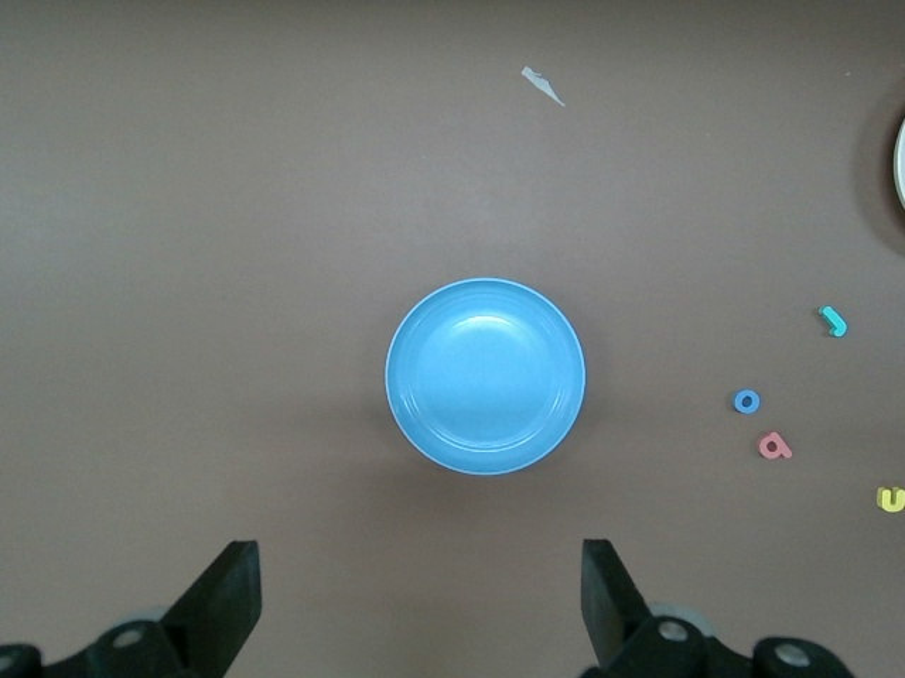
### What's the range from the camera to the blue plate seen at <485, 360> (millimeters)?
556 millimeters

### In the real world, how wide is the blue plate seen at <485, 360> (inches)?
7.7 inches

